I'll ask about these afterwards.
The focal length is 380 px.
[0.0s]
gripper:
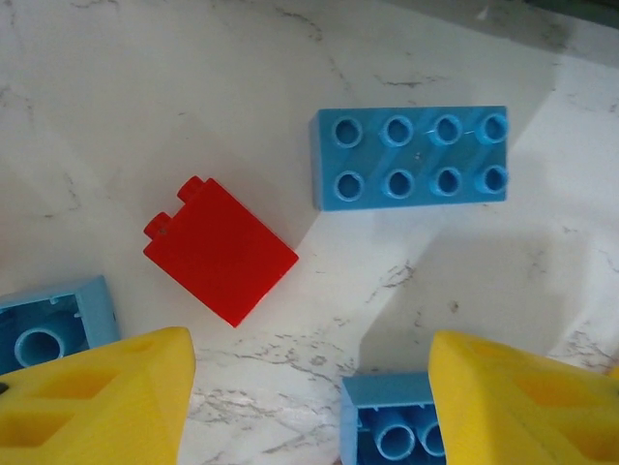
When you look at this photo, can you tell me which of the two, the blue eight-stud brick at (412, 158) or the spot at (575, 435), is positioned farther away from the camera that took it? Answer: The blue eight-stud brick at (412, 158).
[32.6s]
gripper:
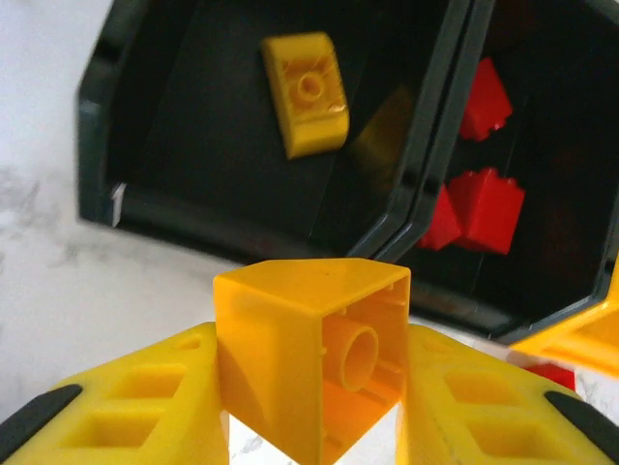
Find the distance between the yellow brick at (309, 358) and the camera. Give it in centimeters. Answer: About 6.7 centimeters.
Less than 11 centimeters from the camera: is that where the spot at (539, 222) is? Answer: Nope.
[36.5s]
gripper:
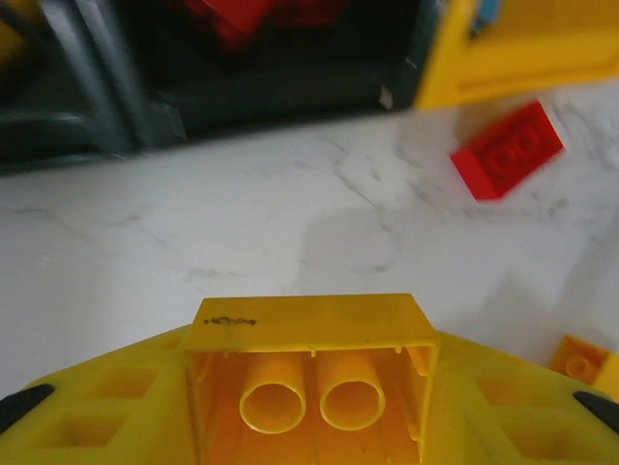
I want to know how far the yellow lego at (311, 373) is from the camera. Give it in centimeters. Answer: About 8.2 centimeters.
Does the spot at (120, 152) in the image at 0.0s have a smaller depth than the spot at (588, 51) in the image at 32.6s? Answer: Yep.
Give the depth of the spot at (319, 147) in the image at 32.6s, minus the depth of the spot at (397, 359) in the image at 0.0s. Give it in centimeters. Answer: 5.9 centimeters.
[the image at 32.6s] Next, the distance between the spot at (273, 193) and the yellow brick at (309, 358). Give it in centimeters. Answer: About 15.2 centimeters.
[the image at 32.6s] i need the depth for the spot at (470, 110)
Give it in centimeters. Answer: About 23.1 centimeters.
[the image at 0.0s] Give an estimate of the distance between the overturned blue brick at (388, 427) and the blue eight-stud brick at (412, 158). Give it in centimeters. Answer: About 8.9 centimeters.
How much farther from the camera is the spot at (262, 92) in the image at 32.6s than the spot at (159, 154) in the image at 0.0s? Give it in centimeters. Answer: 8.0 centimeters.
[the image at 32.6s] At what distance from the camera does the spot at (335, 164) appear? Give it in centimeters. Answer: About 21.9 centimeters.
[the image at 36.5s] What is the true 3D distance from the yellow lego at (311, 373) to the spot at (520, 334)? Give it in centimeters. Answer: About 19.7 centimeters.
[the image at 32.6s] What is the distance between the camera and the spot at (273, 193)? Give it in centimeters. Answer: About 21.1 centimeters.
